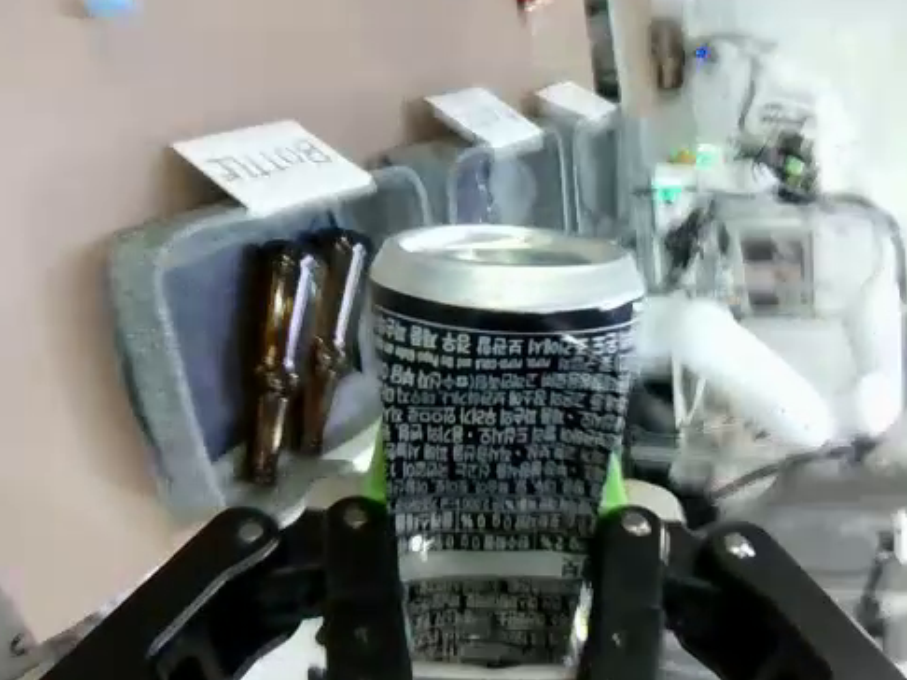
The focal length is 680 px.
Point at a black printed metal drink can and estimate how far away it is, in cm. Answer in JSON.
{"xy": [502, 324], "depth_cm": 10.2}
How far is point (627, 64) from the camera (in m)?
2.00
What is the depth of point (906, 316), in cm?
95.9
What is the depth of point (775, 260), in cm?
284.6
